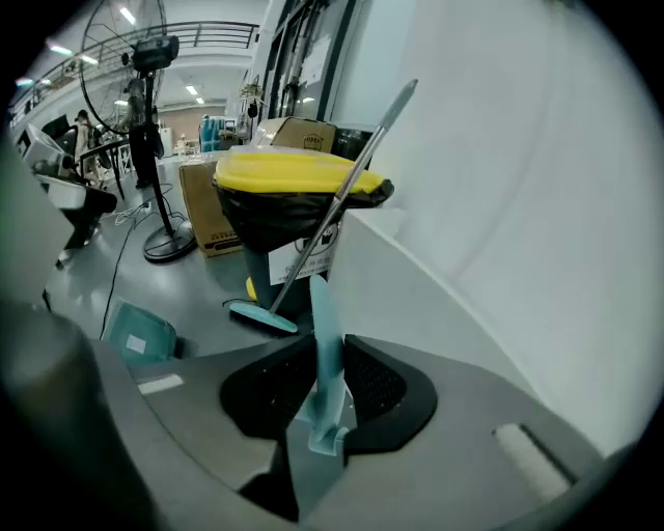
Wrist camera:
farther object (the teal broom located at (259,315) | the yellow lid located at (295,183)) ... the teal broom
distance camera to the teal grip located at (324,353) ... 9.6cm
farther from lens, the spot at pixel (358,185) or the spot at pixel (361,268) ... the spot at pixel (358,185)
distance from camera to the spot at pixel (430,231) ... 33.3cm
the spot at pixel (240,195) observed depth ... 22.3cm
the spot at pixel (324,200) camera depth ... 28.5cm
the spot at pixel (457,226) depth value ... 28.0cm
